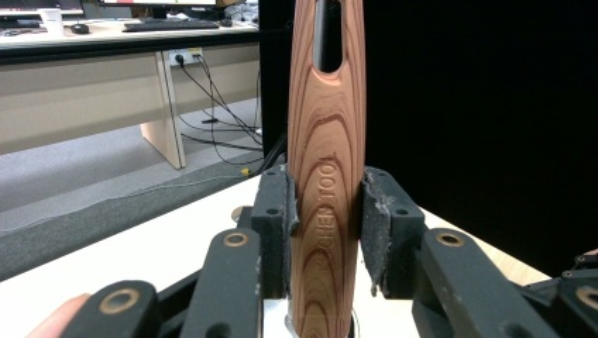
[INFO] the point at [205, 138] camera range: 2.2 m
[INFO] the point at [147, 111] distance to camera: 1.6 m
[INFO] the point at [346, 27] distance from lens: 0.1 m
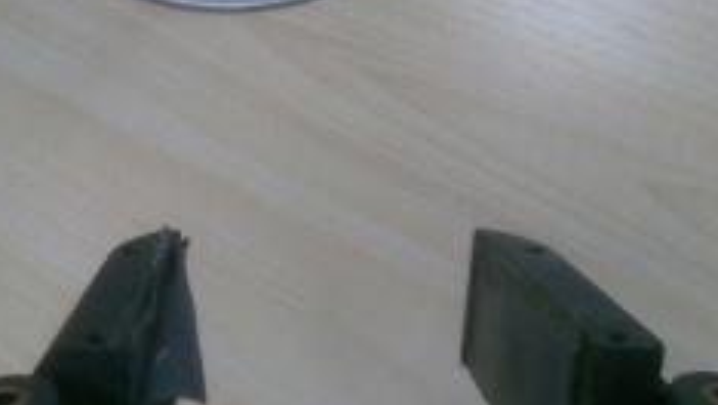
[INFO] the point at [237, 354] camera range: 0.2 m
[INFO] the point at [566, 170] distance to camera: 0.2 m
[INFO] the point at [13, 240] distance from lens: 0.2 m
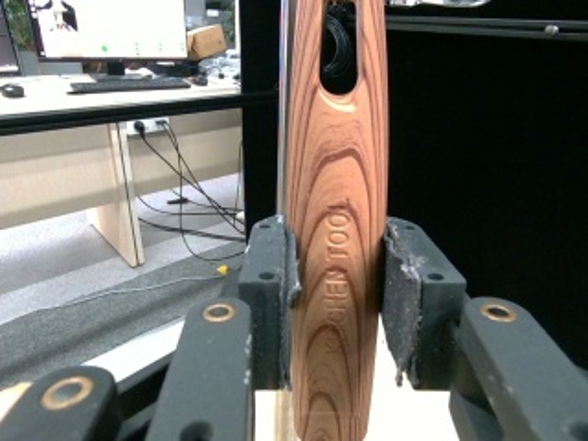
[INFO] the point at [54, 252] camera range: 1.9 m
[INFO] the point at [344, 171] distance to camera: 0.1 m
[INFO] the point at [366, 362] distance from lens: 0.1 m
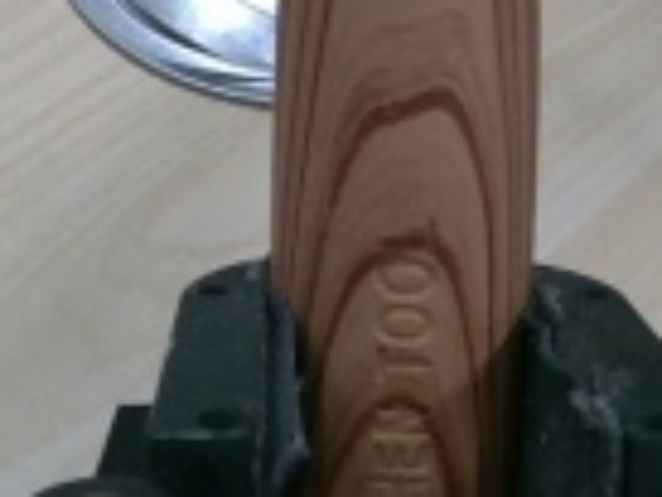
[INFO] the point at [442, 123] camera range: 0.1 m
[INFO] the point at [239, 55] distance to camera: 0.3 m
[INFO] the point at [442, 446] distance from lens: 0.1 m
